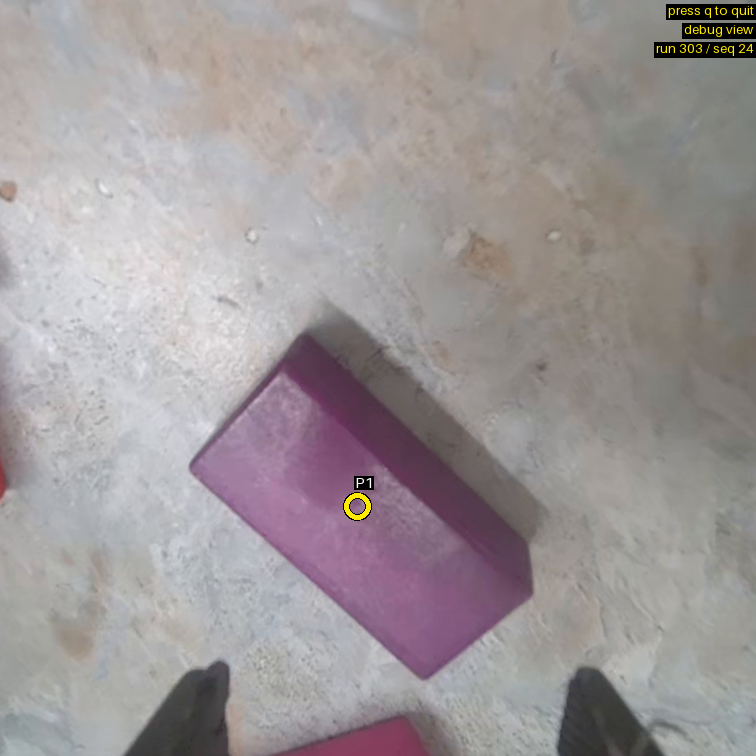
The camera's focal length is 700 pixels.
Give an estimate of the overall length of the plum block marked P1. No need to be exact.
around 6cm
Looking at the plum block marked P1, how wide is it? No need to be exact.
around 3cm
